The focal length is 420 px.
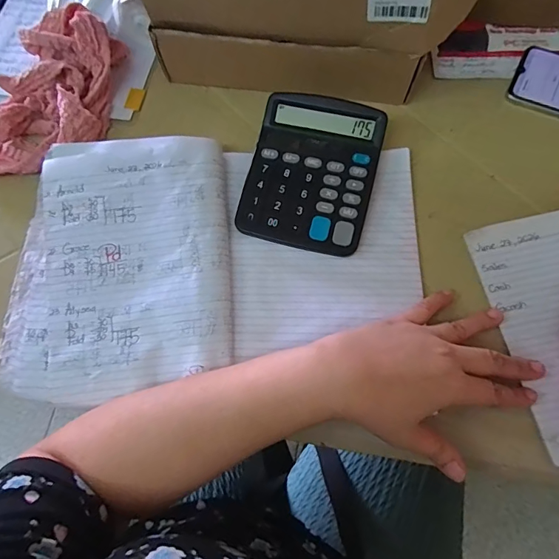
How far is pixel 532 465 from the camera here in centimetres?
34.4

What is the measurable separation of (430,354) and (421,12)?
277mm

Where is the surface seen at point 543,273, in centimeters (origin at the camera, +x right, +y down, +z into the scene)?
(22.9, -0.6, 37.7)

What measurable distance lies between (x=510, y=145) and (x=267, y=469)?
1.565 ft

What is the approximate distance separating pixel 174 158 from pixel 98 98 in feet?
0.435

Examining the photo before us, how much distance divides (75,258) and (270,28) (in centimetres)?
28.4

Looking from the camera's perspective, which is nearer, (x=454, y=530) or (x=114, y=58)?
(x=114, y=58)

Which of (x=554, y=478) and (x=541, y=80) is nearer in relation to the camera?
(x=554, y=478)

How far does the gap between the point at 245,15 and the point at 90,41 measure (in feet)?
0.555

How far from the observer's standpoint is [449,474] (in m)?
0.325

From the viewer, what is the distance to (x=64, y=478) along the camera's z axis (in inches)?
11.60

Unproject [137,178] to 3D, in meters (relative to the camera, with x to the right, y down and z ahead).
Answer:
(-0.133, -0.095, 0.390)

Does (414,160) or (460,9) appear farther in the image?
(414,160)

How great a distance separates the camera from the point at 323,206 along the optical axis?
391 millimetres

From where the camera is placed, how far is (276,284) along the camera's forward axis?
38.8cm

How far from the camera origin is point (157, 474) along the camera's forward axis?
11.47 inches

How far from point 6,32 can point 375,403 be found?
1.937ft

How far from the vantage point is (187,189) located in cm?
39.2

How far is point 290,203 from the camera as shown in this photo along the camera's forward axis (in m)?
0.393

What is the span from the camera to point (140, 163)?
0.390 meters

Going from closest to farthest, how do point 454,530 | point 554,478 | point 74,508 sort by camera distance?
point 74,508 < point 554,478 < point 454,530

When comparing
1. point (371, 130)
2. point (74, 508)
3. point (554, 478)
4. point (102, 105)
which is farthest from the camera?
point (102, 105)

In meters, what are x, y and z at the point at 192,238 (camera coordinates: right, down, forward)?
(-0.079, -0.038, 0.382)
